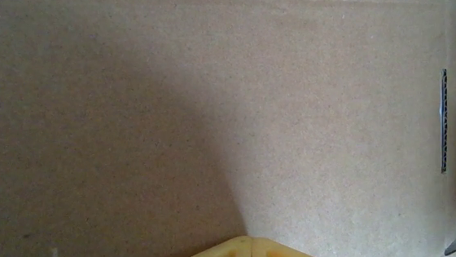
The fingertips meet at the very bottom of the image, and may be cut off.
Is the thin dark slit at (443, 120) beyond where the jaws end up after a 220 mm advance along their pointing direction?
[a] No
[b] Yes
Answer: [a] No
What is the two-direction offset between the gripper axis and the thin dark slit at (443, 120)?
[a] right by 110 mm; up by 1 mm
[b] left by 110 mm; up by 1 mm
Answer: [a] right by 110 mm; up by 1 mm
